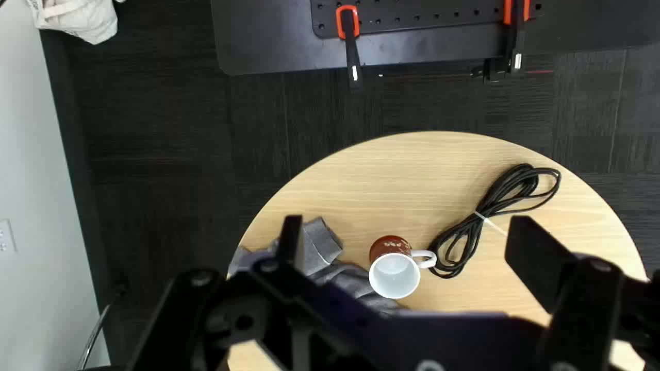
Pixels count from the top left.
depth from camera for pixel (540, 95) 54.2 in or so.
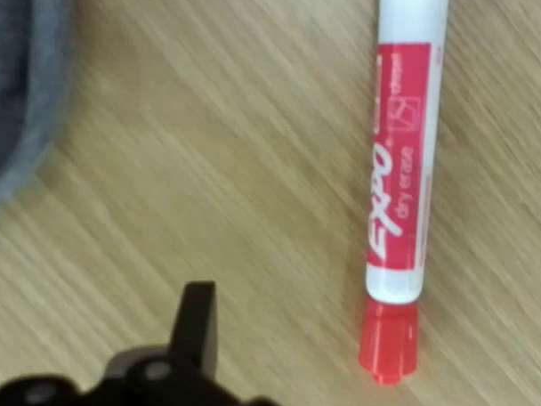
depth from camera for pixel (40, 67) 6.2 in or so.
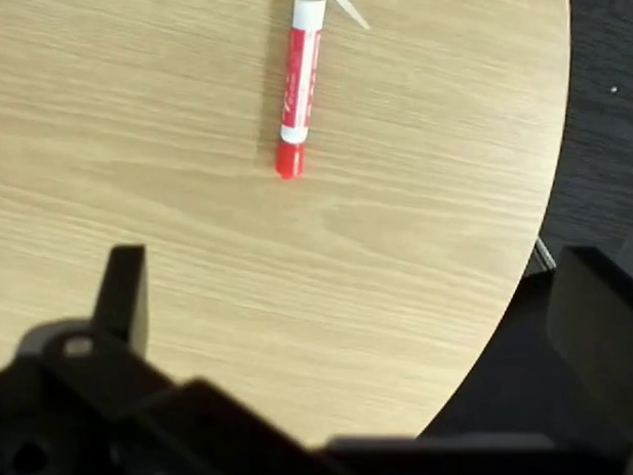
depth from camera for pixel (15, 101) 17.7 in or so.
